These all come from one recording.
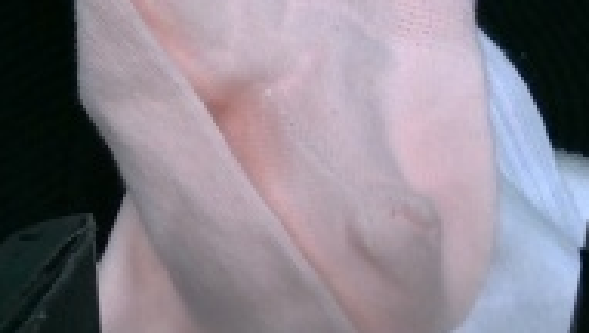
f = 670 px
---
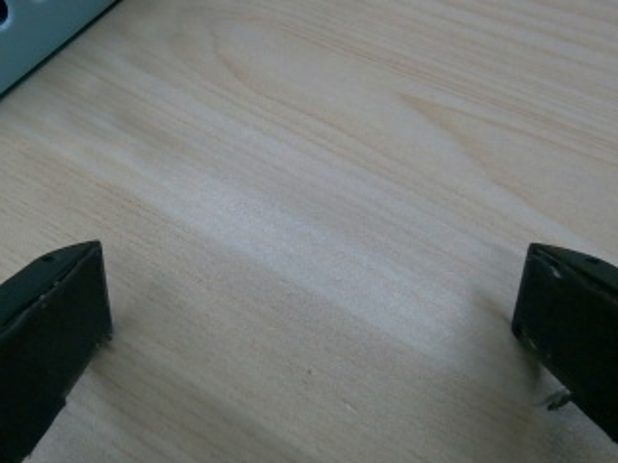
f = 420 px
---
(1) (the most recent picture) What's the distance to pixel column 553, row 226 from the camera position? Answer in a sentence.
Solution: The depth is 140 millimeters.
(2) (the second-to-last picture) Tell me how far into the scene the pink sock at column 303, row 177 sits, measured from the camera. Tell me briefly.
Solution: Approximately 115 millimeters.
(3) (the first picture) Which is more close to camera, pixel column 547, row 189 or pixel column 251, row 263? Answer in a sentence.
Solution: The closer one is pixel column 251, row 263.
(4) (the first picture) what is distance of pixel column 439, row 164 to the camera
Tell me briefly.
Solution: Roughly 122 millimeters.
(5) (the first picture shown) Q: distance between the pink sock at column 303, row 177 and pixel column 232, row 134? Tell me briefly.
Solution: 14 millimeters
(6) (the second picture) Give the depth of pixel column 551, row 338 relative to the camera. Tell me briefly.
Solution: Somewhere near 86 millimeters.
